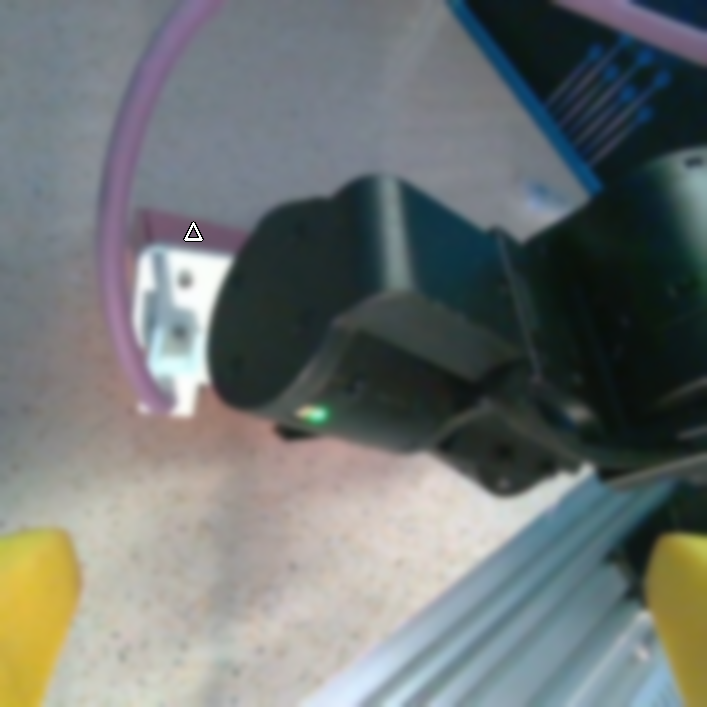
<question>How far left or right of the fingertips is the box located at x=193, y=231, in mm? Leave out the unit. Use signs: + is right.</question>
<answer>-115</answer>
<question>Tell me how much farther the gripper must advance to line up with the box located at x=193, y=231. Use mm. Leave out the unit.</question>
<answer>315</answer>
